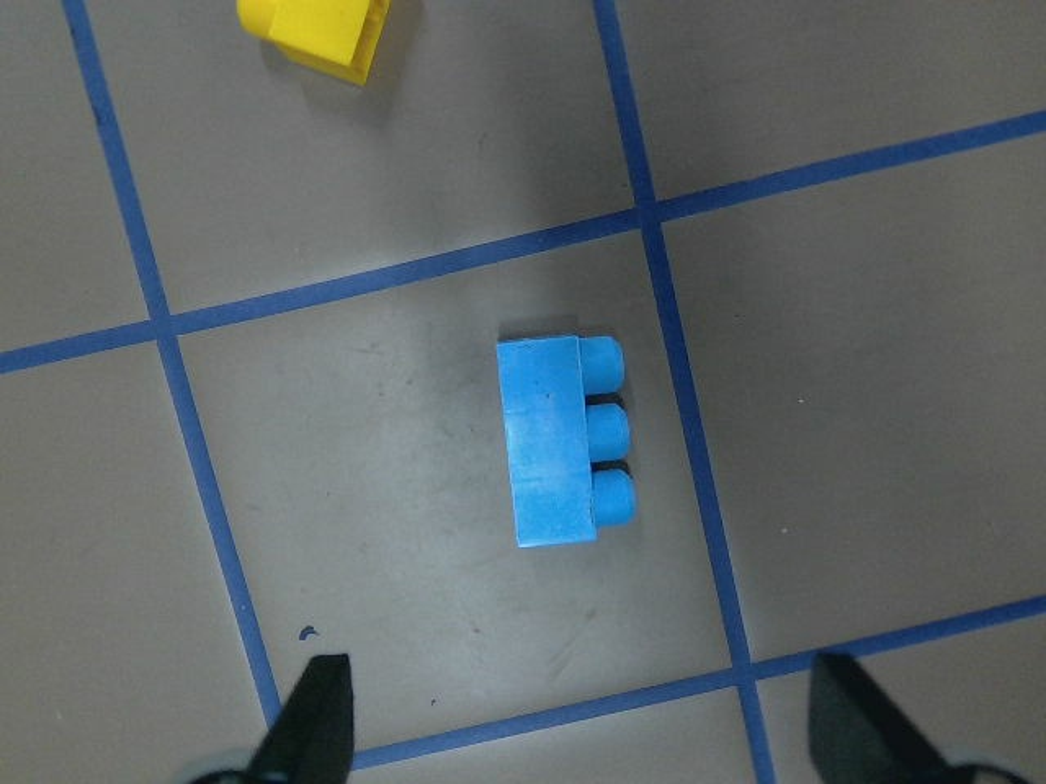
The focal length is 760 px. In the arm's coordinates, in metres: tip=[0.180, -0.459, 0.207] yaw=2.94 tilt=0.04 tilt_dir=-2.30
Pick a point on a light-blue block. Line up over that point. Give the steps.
Light-blue block: at (558, 433)
Where the gripper would land: (549, 489)
Error right in the picture ≈ 0.004 m
Error up in the picture ≈ 0.025 m
Picture right, in the arm's axes = (cos(yaw), sin(yaw)) = (cos(2.94), sin(2.94)) = (-0.980, 0.200)
Picture up, in the arm's axes = (-sin(yaw), cos(yaw)) = (-0.200, -0.980)
Move = error right · picture right + error up · picture up = 0.004 · (-0.980, 0.200) + 0.025 · (-0.200, -0.980) = (-0.009, -0.024) m
Goal = tip + move = (0.180, -0.459) + (-0.009, -0.024) = (0.171, -0.483) m
Distance to move = √((-0.009)² + (-0.024)²) = 0.026 m
Lined up before the move (within 0.02 m)? 0.026 ≥ 0.02, so no
